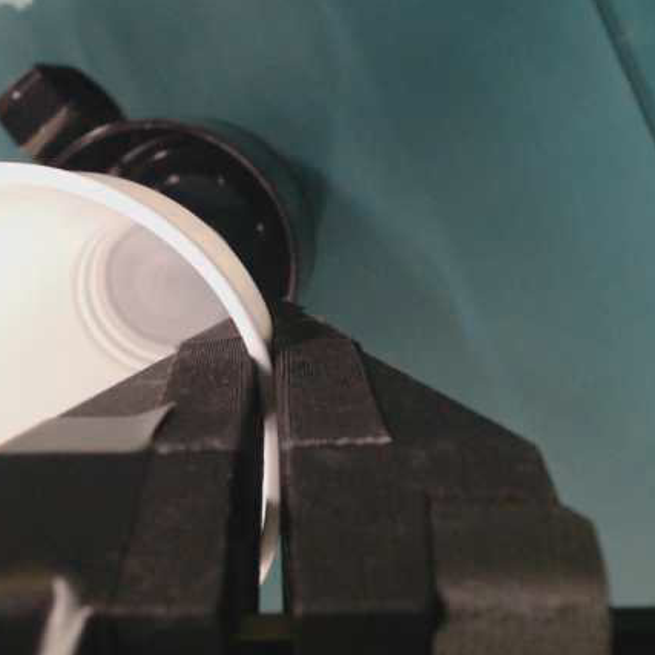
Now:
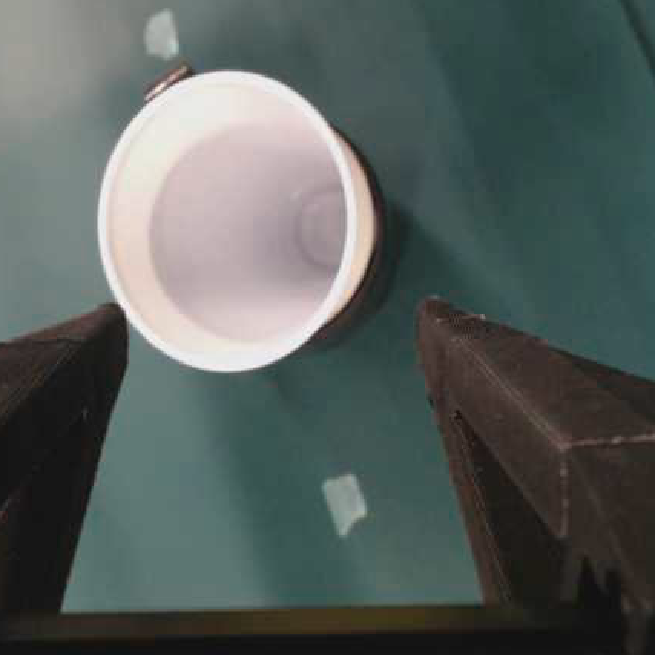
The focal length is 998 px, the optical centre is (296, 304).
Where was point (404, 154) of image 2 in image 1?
[311, 105]
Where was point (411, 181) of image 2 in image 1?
[323, 136]
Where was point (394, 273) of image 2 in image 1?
[314, 242]
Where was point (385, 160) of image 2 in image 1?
[291, 113]
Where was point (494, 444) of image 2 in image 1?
on the gripper
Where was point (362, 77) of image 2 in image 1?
[254, 15]
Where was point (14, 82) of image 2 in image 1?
out of view
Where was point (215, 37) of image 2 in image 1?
out of view
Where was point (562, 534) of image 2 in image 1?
on the gripper
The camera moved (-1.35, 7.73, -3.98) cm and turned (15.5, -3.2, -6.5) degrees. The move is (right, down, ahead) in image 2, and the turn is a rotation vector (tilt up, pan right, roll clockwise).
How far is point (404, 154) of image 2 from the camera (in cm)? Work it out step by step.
In image 1: (311, 105)
Lens distortion: small
Corrected for the turn = (311, 105) rotated by (-15.5, 3.2, 6.5) degrees = (373, 383)
Parallax in y = 383 - 154 = 229 px
Pixels from centre = 383 - 304 = 79 px
Depth = (focal length × move down - pixels from centre × move ahead) / parallax = (998 × 7.73 - 79 × (-3.98)) / 229 = (7714.54 - (-314.42)) / 229 = 8028.96 / 229 = 35.1 cm
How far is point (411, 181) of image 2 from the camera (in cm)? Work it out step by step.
In image 1: (323, 136)
Lens distortion: small
Corrected for the turn = (323, 136) rotated by (-15.5, 3.2, 6.5) degrees = (382, 415)
Parallax in y = 415 - 181 = 234 px
Pixels from centre = 415 - 304 = 111 px
Depth = (focal length × move down - pixels from centre × move ahead) / parallax = (998 × 7.73 - 111 × (-3.98)) / 234 = (7714.54 - (-441.78)) / 234 = 8156.32 / 234 = 34.9 cm
